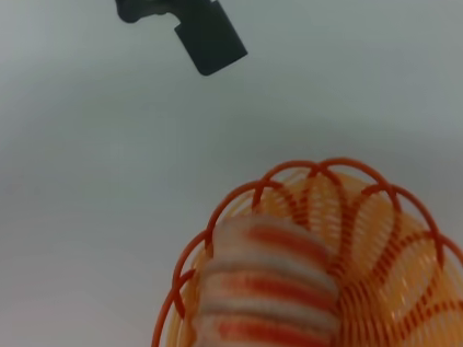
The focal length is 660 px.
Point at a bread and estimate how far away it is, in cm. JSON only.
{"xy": [255, 295], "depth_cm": 26.0}
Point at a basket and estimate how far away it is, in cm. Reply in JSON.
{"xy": [403, 256], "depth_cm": 28.4}
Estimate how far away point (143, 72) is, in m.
0.352
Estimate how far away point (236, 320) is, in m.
0.255
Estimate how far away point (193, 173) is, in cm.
32.7
